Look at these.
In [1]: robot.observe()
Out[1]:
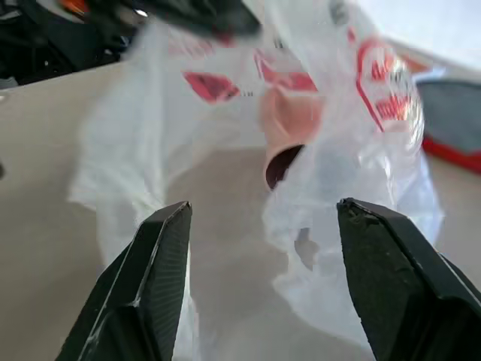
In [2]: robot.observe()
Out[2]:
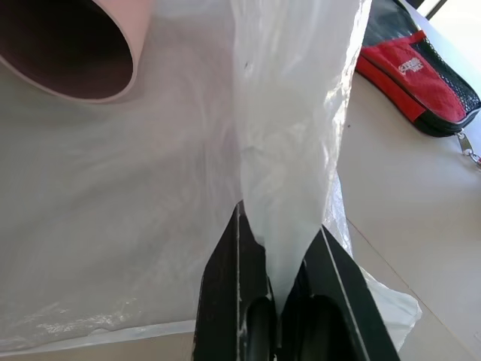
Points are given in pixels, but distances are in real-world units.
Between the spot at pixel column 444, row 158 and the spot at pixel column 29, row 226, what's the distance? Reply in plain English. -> The 3D distance between the spot at pixel column 444, row 158 and the spot at pixel column 29, row 226 comes to 0.355 m.
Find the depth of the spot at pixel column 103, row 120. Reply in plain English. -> The depth at the spot at pixel column 103, row 120 is 0.189 m.
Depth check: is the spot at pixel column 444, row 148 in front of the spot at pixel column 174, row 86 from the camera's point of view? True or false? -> False.
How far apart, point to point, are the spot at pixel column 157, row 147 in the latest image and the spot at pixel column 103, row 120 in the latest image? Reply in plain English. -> The segment joining the spot at pixel column 157, row 147 in the latest image and the spot at pixel column 103, row 120 in the latest image has a length of 0.038 m.
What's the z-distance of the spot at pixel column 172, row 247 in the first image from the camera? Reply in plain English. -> The distance from the camera to the spot at pixel column 172, row 247 in the first image is 0.076 m.
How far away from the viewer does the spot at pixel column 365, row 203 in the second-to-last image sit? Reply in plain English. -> The depth at the spot at pixel column 365, row 203 in the second-to-last image is 0.088 m.
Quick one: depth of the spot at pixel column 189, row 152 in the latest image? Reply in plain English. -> Measured from the camera, the spot at pixel column 189, row 152 in the latest image is 0.199 m away.
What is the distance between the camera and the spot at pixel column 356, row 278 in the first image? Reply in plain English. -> The z-distance from the camera to the spot at pixel column 356, row 278 in the first image is 0.085 m.
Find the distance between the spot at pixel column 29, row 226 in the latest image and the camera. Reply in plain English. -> The distance from the camera to the spot at pixel column 29, row 226 in the latest image is 0.147 m.
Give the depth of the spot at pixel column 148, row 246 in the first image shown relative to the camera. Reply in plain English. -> Relative to the camera, the spot at pixel column 148, row 246 in the first image shown sits at a depth of 0.068 m.
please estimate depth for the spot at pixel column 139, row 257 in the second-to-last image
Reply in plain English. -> The estimated depth of the spot at pixel column 139, row 257 in the second-to-last image from the camera is 0.066 m.
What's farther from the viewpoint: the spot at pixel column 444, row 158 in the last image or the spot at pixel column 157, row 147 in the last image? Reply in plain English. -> Of the pair the spot at pixel column 444, row 158 in the last image and the spot at pixel column 157, row 147 in the last image, the one farther out is the spot at pixel column 444, row 158 in the last image.
